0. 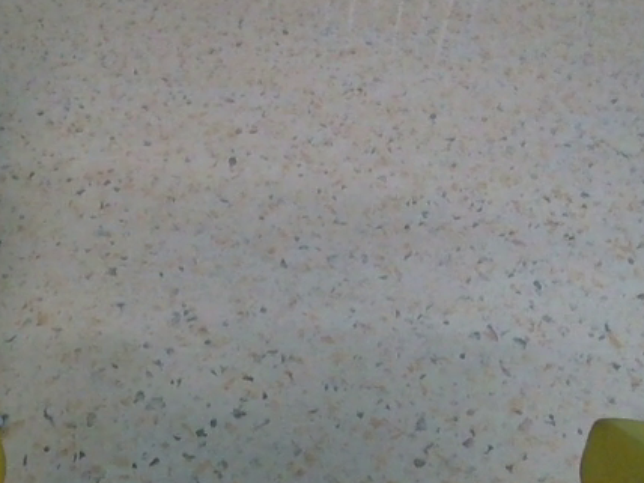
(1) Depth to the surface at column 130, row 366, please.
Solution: 17.9 cm
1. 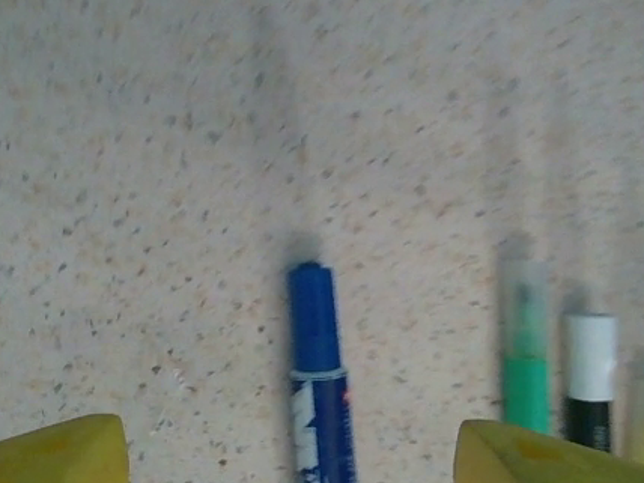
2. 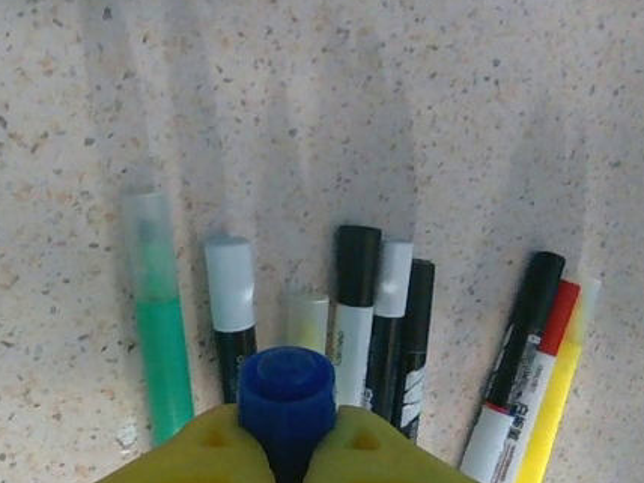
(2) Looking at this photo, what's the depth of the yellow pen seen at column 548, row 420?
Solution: 31.1 cm
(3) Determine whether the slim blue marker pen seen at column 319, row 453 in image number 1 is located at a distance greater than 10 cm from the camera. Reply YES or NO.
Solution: YES
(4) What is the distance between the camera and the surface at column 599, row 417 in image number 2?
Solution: 35.9 cm
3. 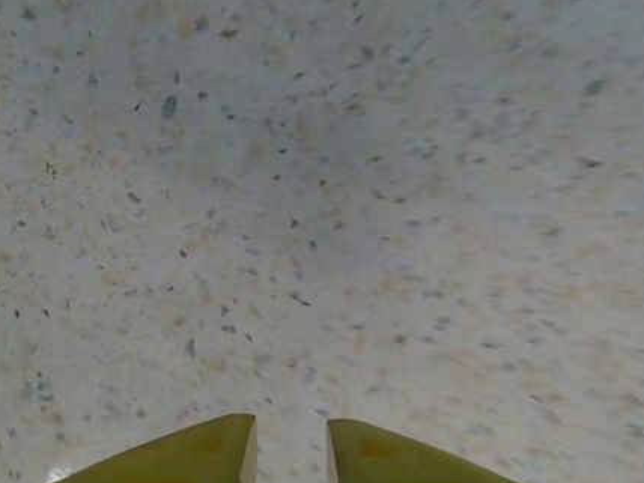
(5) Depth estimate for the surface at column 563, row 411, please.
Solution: 14.5 cm
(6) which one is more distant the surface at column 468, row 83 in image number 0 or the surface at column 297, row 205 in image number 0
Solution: the surface at column 468, row 83 in image number 0
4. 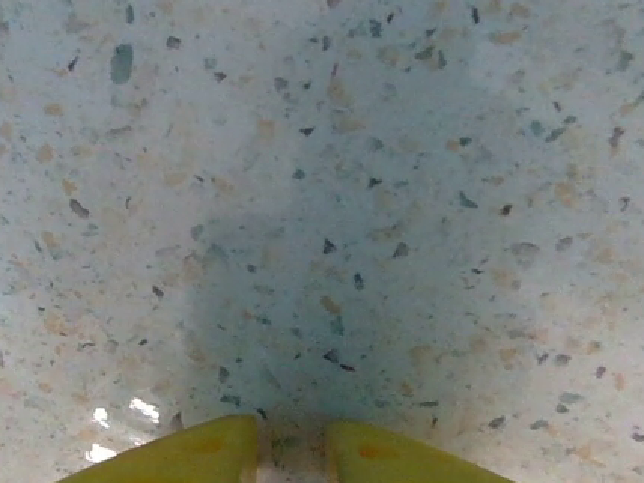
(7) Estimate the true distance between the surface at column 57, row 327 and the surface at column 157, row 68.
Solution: 4.4 cm
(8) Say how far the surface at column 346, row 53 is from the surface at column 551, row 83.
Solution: 2.7 cm
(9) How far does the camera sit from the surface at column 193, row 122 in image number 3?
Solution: 13.2 cm
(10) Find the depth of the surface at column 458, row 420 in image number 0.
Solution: 17.7 cm
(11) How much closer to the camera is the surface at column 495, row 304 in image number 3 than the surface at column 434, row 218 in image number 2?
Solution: 12.3 cm
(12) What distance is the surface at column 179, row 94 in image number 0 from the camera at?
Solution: 26.9 cm
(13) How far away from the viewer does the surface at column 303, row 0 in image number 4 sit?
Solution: 7.7 cm
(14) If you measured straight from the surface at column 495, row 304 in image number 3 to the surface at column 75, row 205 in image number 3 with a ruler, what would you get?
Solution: 10.1 cm
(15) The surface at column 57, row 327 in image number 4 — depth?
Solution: 9.1 cm
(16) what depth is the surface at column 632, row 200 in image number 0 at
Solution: 24.4 cm
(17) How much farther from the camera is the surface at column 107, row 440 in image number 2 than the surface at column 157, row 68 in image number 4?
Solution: 11.9 cm
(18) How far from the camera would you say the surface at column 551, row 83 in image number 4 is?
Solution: 7.7 cm
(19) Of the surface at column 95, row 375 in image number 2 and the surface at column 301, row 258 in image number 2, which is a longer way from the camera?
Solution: the surface at column 301, row 258 in image number 2
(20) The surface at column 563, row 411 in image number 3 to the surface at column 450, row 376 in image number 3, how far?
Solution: 2.9 cm
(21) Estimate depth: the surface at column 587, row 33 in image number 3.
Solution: 13.3 cm
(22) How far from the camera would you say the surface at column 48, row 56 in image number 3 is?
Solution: 12.9 cm
